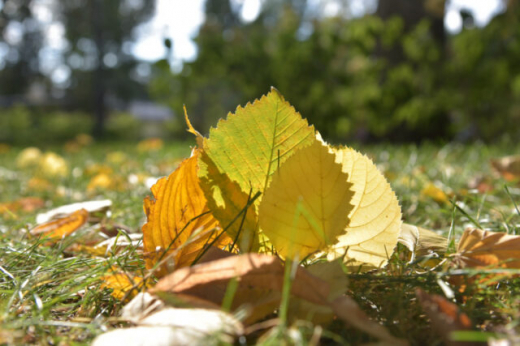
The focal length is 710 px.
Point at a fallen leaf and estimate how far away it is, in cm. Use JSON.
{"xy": [246, 278], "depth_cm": 28.3}
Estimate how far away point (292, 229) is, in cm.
30.6
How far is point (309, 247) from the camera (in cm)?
31.8
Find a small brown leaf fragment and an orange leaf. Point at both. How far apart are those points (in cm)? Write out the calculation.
Small brown leaf fragment: pixel (61, 225), depth ≈ 42.1 cm
Orange leaf: pixel (178, 220), depth ≈ 33.1 cm
Gap in the image plane ≈ 8.1 cm
Depth gap = 42.1 - 33.1 = 9.0 cm
Straight-line distance = √(gap in the image plane² + depth gap²) = √(8.1² + 9.0²) = 12.1 cm
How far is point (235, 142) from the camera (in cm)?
32.3
